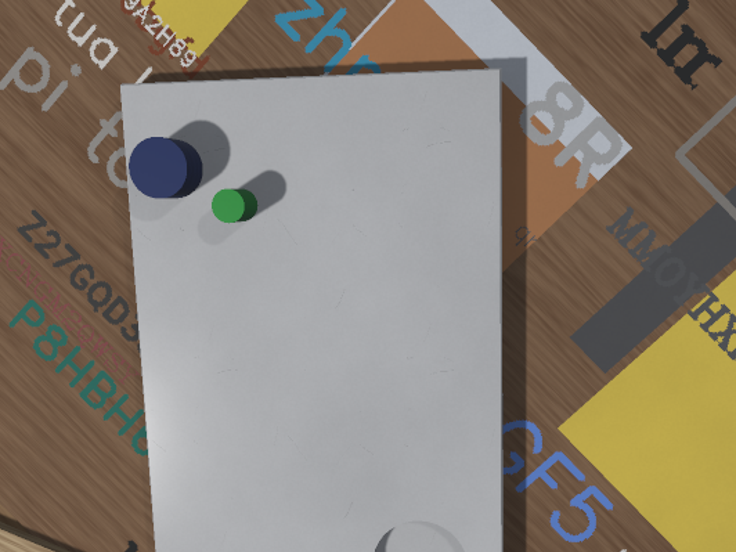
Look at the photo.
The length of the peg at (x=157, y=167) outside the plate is 1.3 cm.
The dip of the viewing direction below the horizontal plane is 79 degrees.
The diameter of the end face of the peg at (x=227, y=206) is 1.0 cm.
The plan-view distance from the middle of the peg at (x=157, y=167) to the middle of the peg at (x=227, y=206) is 2.3 cm.
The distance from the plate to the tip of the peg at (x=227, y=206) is 1.3 cm.
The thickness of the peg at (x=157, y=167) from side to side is 1.8 cm.
